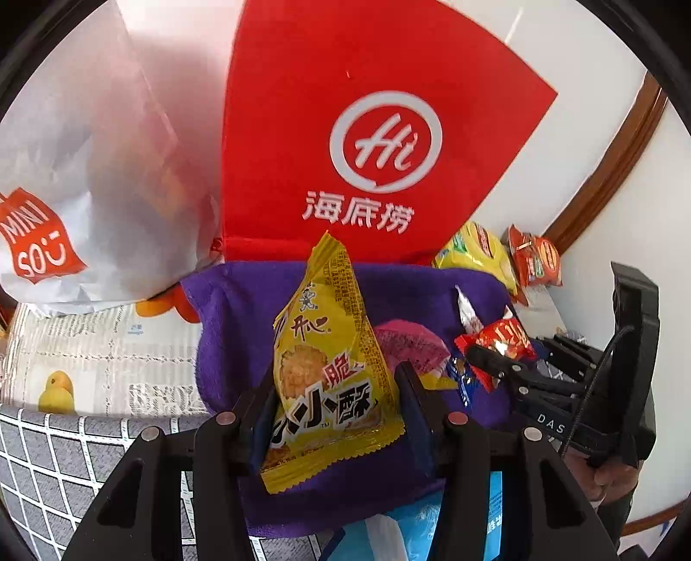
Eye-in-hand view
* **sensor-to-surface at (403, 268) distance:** 27.0 centimeters.
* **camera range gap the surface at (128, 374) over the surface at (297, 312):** 6.3 centimeters.
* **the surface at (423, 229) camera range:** 23.9 centimeters.
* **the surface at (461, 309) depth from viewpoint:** 27.0 centimeters.
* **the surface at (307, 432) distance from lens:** 8.6 centimeters.
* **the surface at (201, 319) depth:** 18.6 centimeters.
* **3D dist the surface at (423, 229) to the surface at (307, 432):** 21.1 centimeters.
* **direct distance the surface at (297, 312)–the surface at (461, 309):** 22.8 centimeters.
